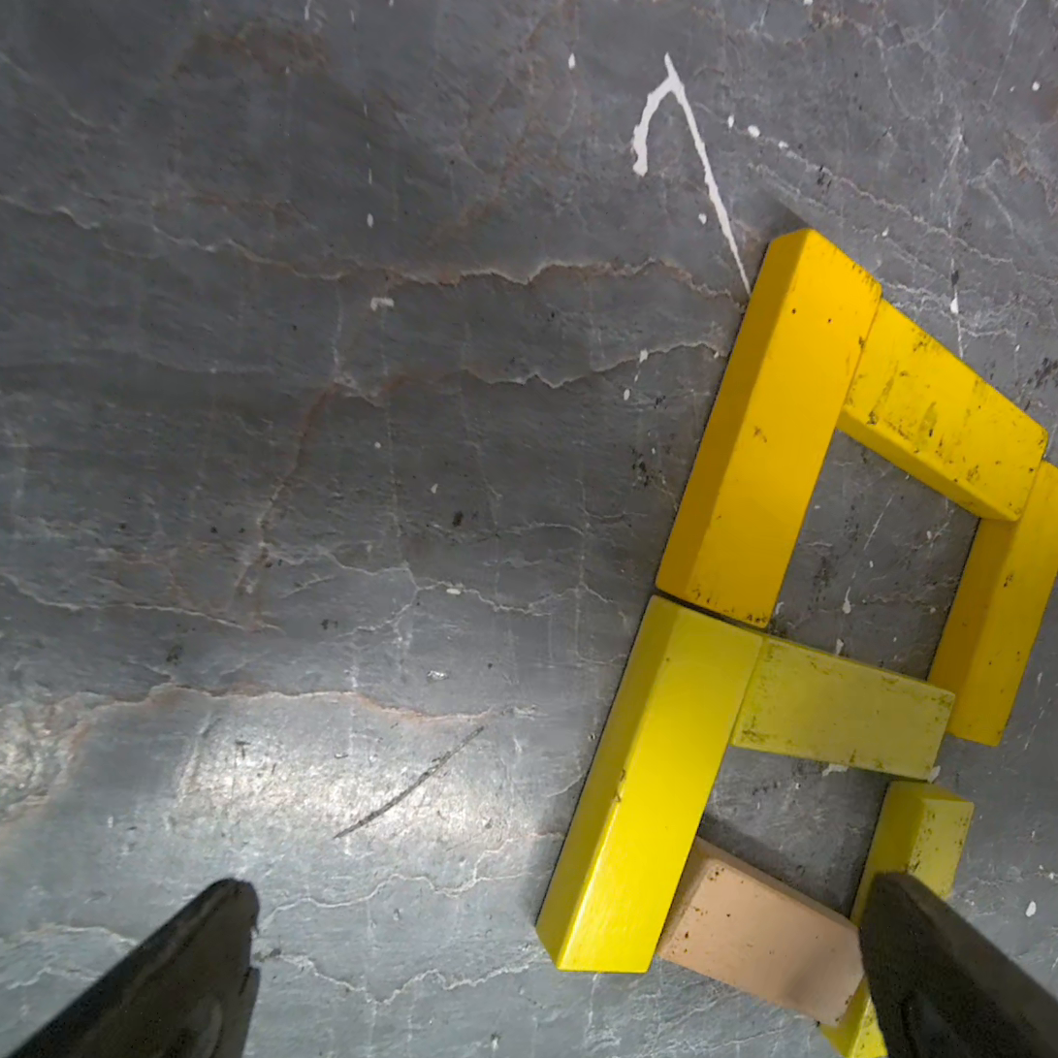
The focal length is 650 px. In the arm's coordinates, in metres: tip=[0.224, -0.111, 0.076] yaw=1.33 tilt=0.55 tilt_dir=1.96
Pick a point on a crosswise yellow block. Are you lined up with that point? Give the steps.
Crosswise yellow block: pixel (1014, 560)
Spot straight below the gripper: (437, 744)
Gap right in the image ≈ 0.191 m
Gap up in the image ≈ 0.030 m
Image right, in the arm's axes = (cos(yaw), sin(yaw)) = (cos(1.33), sin(1.33)) = (0.238, 0.971)
Image up, in the arm's axes = (-sin(yaw), cos(yaw)) = (-0.971, 0.238)
Move = gap right × image right + gap up × image up = 0.191 × (0.238, 0.971) + 0.030 × (-0.971, 0.238) = (0.016, 0.193) m
Goal = tip + move = (0.224, -0.111) + (0.016, 0.193) = (0.240, 0.082) m
Distance to move = √(0.016² + 0.193²) = 0.194 m
Lined up (within 0.02 m)? 0.194 ≥ 0.02, so no
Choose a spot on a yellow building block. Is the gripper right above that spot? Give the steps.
Yellow building block: pixel (924, 409)
Spot straight below the gripper: (437, 744)
Gap right in the image ≈ 0.138 m
Gap up in the image ≈ 0.074 m
Image right, in the arm's axes = (cos(yaw), sin(yaw)) = (cos(1.33), sin(1.33)) = (0.238, 0.971)
Image up, in the arm's axes = (-sin(yaw), cos(yaw)) = (-0.971, 0.238)
Move = gap right × image right + gap up × image up = 0.138 × (0.238, 0.971) + 0.074 × (-0.971, 0.238) = (-0.039, 0.152) m
Goal = tip + move = (0.224, -0.111) + (-0.039, 0.152) = (0.185, 0.041) m
Distance to move = √((-0.039)² + 0.152²) = 0.157 m
Lined up (within 0.02 m)? 0.157 ≥ 0.02, so no
